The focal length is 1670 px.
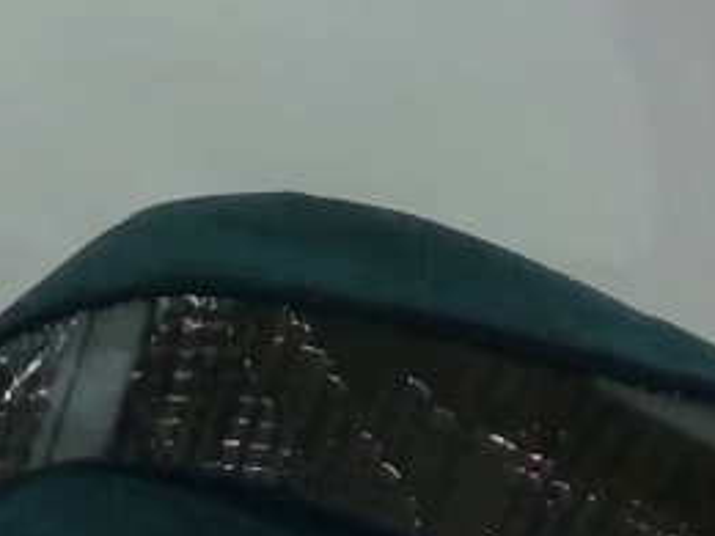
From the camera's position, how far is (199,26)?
0.558m

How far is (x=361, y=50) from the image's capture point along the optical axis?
1.892 feet

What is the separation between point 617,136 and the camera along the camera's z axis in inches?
23.14

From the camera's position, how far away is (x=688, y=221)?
1.863 ft

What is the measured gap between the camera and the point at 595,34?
2.058ft

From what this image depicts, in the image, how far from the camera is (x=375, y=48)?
0.581 m

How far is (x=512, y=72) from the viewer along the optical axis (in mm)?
595

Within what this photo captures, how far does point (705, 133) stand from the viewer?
0.605m
